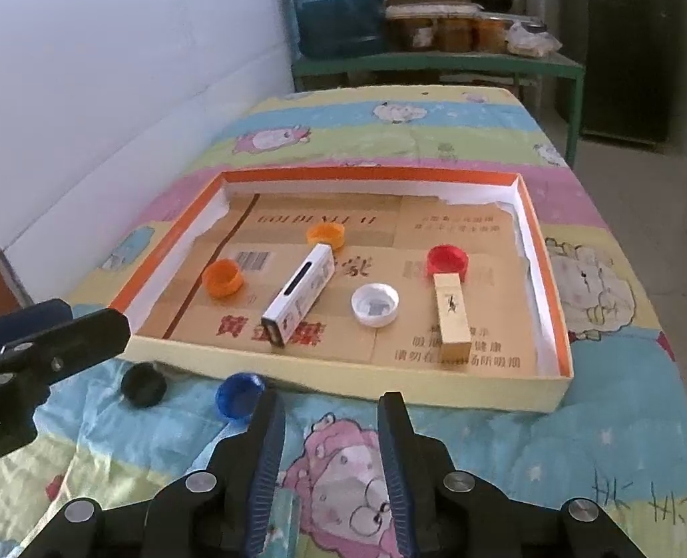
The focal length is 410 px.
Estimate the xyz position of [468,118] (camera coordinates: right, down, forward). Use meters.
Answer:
(0.189, -0.242, 0.568)

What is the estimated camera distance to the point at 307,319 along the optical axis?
0.911 feet

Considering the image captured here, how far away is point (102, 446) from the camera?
21.1cm

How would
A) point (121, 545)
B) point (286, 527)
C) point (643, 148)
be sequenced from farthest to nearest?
point (643, 148) → point (286, 527) → point (121, 545)

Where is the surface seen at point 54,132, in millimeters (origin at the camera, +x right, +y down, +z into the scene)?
(-285, -149, 316)

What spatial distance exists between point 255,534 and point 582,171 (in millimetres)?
1860

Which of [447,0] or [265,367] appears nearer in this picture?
[265,367]

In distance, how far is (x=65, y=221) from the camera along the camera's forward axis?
1.126 ft

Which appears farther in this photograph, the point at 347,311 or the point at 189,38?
the point at 189,38

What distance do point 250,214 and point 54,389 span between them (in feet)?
0.803

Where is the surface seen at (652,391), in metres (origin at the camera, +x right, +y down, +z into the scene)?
(0.196, 0.068, 0.199)

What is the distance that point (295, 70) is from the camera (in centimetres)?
103.2

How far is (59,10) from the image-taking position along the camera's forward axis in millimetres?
280

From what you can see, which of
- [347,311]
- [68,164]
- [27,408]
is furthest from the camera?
[68,164]

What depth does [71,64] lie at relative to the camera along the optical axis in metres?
0.320

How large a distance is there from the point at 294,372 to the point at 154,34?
50.7 centimetres

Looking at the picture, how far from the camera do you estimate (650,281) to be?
0.988 m

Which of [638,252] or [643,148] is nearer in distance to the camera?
[638,252]

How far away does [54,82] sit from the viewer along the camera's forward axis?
302mm

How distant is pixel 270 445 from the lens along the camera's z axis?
3.82 inches

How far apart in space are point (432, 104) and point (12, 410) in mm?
683

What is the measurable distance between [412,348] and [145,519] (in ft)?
0.664

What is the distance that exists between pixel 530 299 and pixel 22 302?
426mm
